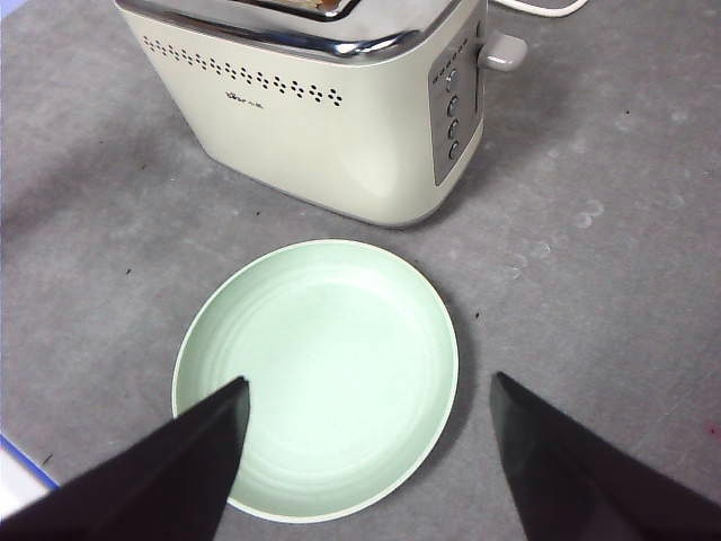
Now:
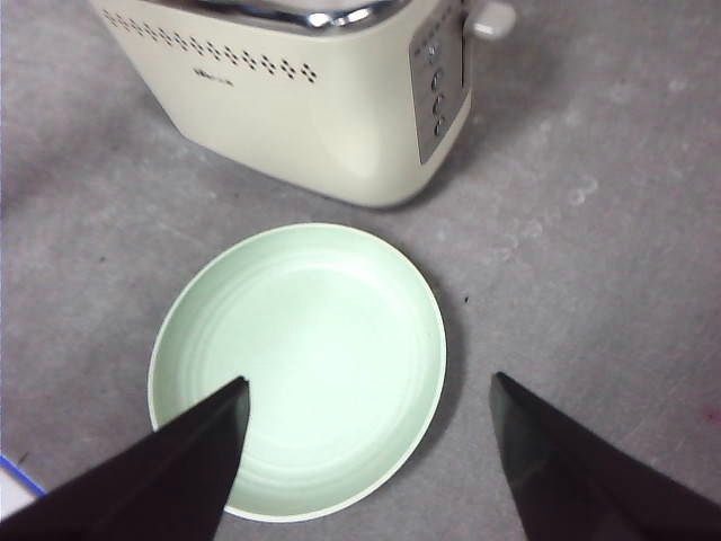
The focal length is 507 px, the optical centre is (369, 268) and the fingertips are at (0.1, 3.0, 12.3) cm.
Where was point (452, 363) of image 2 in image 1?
[463, 376]
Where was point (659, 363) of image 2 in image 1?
[663, 379]
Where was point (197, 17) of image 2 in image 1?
[233, 44]
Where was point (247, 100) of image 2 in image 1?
[274, 123]
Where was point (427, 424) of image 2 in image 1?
[438, 433]
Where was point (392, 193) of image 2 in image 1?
[407, 212]
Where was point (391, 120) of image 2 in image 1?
[408, 143]
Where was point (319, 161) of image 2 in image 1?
[338, 181]
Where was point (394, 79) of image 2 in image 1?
[413, 104]
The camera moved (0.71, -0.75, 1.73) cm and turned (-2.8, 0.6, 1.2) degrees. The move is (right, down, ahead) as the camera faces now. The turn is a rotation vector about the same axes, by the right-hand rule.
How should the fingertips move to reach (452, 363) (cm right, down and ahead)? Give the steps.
Same point in image 1: (463, 376)
Lens distortion: small
Corrected for the turn = (463, 376) rotated by (2.8, -0.6, -1.2) degrees = (459, 348)
Parallax in y = 348 − 363 = -15 px
Pixels from centre = 348 − 268 = 80 px
Depth = (focal length × move down − pixels from centre × move ahead) ÷ parallax = (507 × (-0.75) − 80 × 1.73) ÷ (-15) = (-380.25 − 138.4) ÷ (-15) = -518.65 ÷ (-15) = 34.6 cm
Right of the camera = (x − centre x) × depth ÷ focal length = (452 − 369) × 34.6 ÷ 507 = 5.7 cm
Down from the camera = (y − centre y) × depth ÷ focal length = (363 − 268) × 34.6 ÷ 507 = 6.5 cm
Offset = (right, down, depth) − fingertips = (5.7, 6.5, 34.6) − (0.1, 3.0, 12.3) = (5.6, 3.5, 22.3) cm
Would the fingertips close on that exact spot? no
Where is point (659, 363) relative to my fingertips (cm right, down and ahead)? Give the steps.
Same point in image 1: (663, 379)
Lens distortion: small
Corrected for the turn = (663, 379) rotated by (2.8, -0.6, -1.2) degrees = (655, 347)
Parallax in y = 347 − 363 = -16 px
Pixels from centre = 347 − 268 = 79 px
Depth = (focal length × move down − pixels from centre × move ahead) ÷ parallax = (507 × (-0.75) − 79 × 1.73) ÷ (-16) = (-380.25 − 136.67) ÷ (-16) = -516.92 ÷ (-16) = 32.3 cm
Right of the camera ≈ 18.3 cm
Down from the camera ≈ 6.0 cm
Offset = (right, down, depth) − fingertips = (18.3, 6.0, 32.3) − (0.1, 3.0, 12.3) = (18.2, 3.0, 20.0) cm
Would the fingertips close on that exact spot? no
